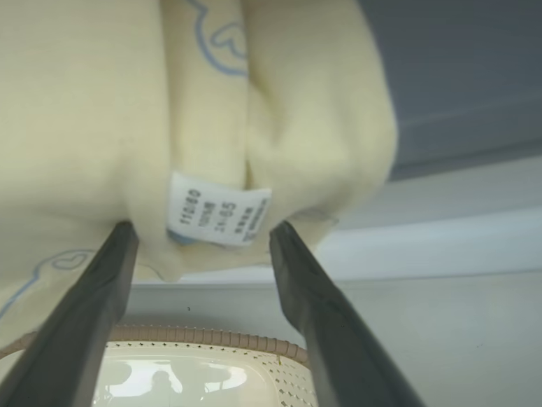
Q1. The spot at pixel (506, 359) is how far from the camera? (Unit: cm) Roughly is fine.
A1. Somewhere near 49 cm.

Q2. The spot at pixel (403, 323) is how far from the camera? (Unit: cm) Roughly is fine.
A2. Somewhere near 46 cm.

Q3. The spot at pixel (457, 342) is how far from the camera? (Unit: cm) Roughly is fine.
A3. Somewhere near 48 cm.

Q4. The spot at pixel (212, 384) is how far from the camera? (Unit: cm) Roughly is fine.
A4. Somewhere near 31 cm.

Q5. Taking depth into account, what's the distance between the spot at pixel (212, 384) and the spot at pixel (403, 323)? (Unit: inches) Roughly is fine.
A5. It comes to 10 in.

